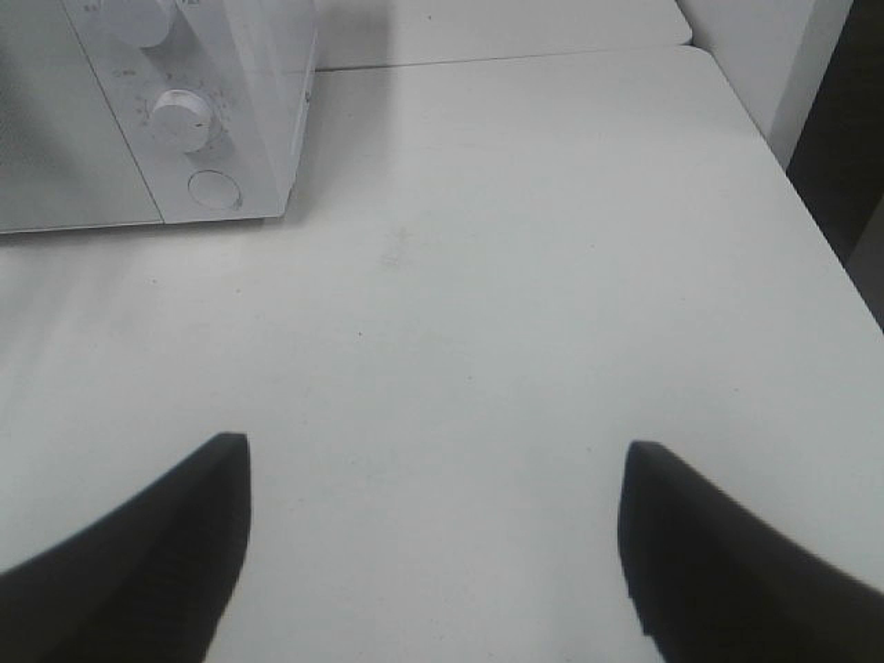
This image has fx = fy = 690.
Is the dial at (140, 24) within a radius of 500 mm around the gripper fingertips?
yes
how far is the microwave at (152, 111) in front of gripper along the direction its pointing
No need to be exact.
374 mm
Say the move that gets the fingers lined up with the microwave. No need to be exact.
182 mm to the left; 29 mm up
